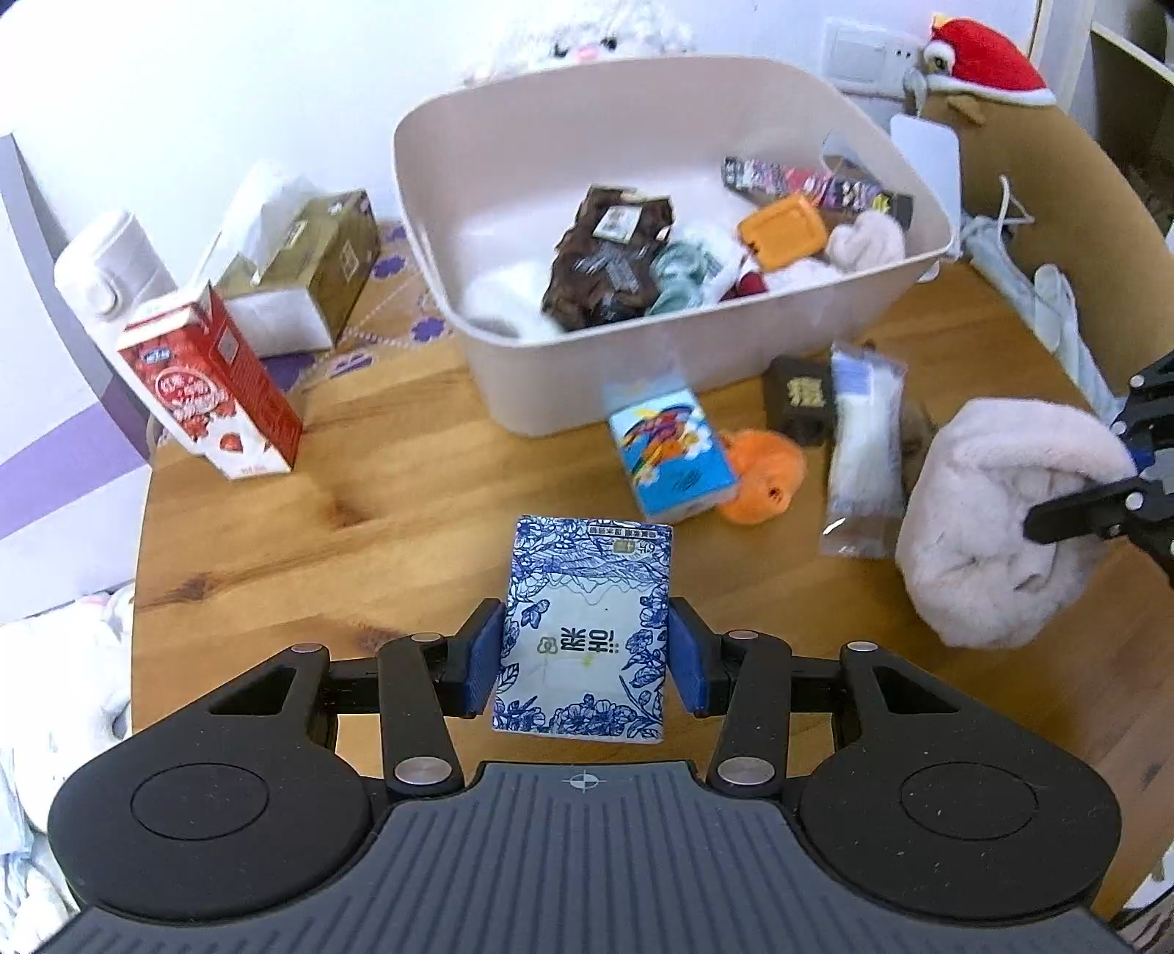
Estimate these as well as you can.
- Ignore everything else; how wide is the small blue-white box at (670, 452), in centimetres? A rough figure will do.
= 5
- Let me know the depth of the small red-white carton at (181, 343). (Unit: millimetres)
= 208
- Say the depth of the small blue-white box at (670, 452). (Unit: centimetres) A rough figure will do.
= 27
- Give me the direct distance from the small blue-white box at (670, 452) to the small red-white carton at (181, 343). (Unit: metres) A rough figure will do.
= 0.25
